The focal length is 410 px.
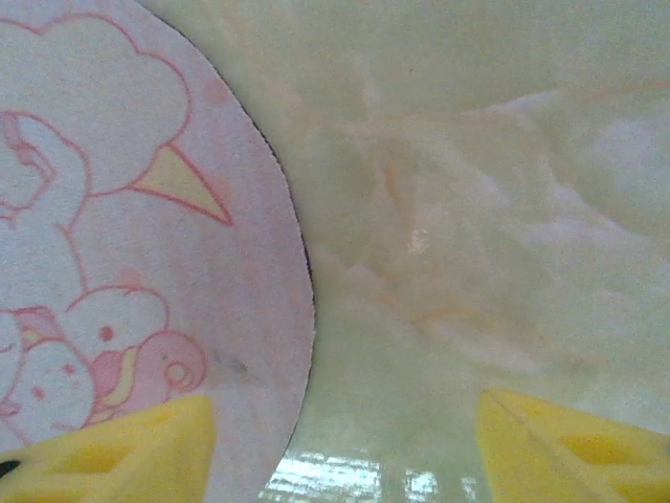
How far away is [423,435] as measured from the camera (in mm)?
107

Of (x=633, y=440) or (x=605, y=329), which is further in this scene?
(x=605, y=329)

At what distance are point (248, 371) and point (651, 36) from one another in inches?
4.85

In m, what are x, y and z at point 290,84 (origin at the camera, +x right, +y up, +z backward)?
(-0.011, 0.039, -0.095)

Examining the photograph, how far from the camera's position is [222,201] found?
0.324 feet

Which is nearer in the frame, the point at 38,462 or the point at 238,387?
the point at 38,462

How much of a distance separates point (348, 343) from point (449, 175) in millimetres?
48

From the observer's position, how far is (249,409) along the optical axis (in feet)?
0.350

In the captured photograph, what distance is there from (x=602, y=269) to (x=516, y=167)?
0.109 feet

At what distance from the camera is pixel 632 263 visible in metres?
0.098

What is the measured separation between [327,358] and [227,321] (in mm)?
27

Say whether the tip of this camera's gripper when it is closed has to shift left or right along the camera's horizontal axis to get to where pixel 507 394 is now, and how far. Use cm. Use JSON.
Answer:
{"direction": "right", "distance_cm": 3.4}

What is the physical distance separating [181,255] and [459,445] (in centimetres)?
8.7

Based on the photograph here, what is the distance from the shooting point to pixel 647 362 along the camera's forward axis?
0.101 meters

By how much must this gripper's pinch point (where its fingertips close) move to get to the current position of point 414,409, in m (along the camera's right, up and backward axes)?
(0.018, -0.004, -0.013)

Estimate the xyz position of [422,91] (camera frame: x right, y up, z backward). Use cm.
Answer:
(2.0, 3.7, -9.4)

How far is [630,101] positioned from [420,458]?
10.1cm

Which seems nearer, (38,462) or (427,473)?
(38,462)

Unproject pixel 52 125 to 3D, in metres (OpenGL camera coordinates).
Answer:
(-0.069, 0.031, -0.097)

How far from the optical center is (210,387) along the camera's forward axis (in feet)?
0.348

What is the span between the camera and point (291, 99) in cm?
9.5

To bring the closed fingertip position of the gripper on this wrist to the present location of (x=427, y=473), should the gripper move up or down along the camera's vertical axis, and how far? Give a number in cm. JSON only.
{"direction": "down", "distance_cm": 2.3}

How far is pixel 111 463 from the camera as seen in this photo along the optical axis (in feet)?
0.237

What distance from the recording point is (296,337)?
103mm

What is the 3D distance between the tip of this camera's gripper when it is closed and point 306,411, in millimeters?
19
